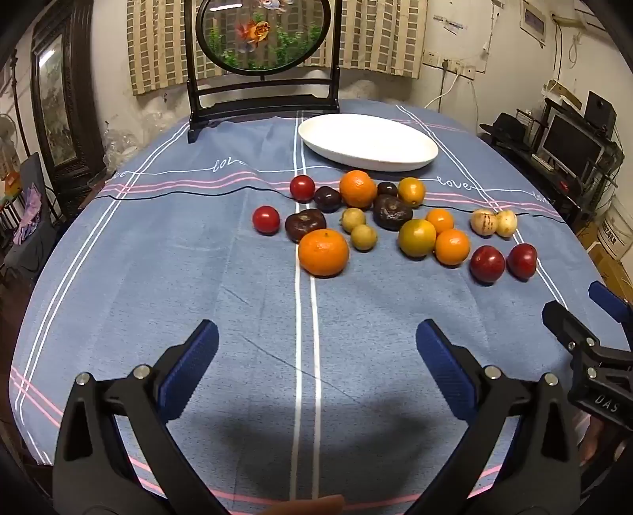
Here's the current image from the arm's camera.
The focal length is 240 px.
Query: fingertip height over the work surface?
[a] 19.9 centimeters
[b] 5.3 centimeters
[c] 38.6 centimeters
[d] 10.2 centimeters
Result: [b]
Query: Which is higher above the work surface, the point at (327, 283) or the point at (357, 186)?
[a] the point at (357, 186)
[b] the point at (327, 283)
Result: [a]
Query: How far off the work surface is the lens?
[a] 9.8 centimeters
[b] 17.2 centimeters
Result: [b]
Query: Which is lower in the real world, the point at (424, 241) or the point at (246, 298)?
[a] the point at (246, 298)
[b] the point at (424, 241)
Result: [a]
